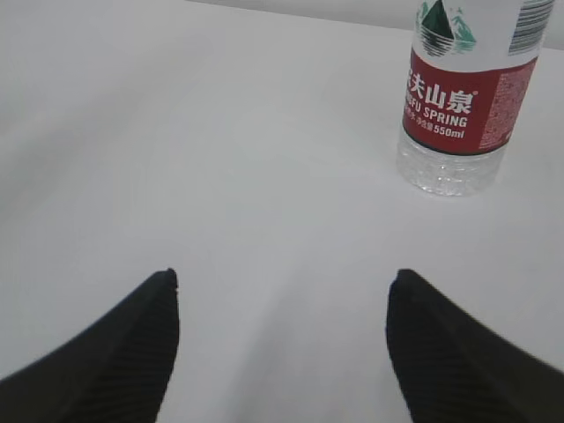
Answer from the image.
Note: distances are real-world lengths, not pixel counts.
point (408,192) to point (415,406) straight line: 7 inches
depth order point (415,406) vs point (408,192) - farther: Point (408,192)
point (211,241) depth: 10 inches
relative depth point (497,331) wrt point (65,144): -5 inches
